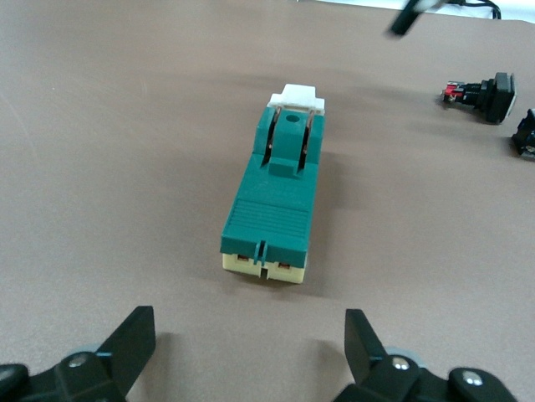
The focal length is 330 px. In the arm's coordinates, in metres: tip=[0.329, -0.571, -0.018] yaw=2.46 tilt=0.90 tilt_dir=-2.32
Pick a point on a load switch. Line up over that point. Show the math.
Load switch: pixel (272, 205)
Spot straight below the gripper: (249, 327)
Gap right in the image: about 0.009 m
Gap up in the image: about 0.050 m
Image right, in the arm's axes = (cos(yaw), sin(yaw)) = (cos(2.46), sin(2.46)) = (-0.777, 0.630)
Image up, in the arm's axes = (-sin(yaw), cos(yaw)) = (-0.630, -0.777)
Move = gap right * image right + gap up * image up = 0.009 * (-0.777, 0.630) + 0.050 * (-0.630, -0.777) = (-0.038, -0.033) m
Target = tip + move = (0.329, -0.571) + (-0.038, -0.033) = (0.291, -0.604) m
Distance to move = sqrt((-0.038)^2 + (-0.033)^2) = 0.050 m
Lined up before the move (within 0.02 m)? 0.050 >= 0.02, so no
